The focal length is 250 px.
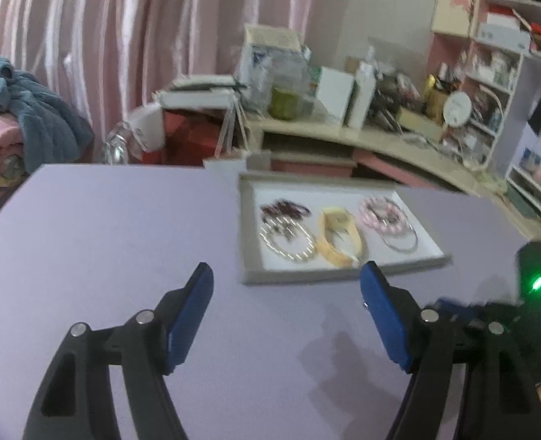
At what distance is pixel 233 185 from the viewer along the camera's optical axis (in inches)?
15.74

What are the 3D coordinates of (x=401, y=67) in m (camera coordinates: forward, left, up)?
(0.906, -0.611, 0.716)

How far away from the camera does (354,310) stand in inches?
9.68

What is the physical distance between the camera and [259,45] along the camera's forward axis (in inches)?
26.33

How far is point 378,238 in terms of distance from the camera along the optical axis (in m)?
0.343

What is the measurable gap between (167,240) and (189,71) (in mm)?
832

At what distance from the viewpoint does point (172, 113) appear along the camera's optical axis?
0.748 meters

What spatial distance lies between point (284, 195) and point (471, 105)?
3.166ft

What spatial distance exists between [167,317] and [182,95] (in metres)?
0.625

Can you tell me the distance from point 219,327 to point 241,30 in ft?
3.356

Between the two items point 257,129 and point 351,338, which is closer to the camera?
point 351,338

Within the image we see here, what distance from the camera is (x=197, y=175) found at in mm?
409

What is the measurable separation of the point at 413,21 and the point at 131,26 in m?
1.260

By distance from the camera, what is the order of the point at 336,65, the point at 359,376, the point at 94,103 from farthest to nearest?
the point at 336,65, the point at 94,103, the point at 359,376

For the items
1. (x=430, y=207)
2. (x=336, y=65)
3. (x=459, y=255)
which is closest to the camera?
(x=459, y=255)

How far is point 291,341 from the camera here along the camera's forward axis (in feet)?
0.701

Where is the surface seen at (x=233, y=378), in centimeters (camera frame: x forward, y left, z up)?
(17.9, 3.3, -13.4)

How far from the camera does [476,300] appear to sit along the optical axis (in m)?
0.258

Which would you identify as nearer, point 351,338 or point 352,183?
point 351,338

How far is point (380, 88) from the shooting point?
891 mm

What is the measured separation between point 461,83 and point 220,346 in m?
1.257

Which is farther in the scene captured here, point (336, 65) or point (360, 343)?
point (336, 65)

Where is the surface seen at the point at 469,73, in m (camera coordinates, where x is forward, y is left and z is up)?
(0.695, -0.864, 0.631)
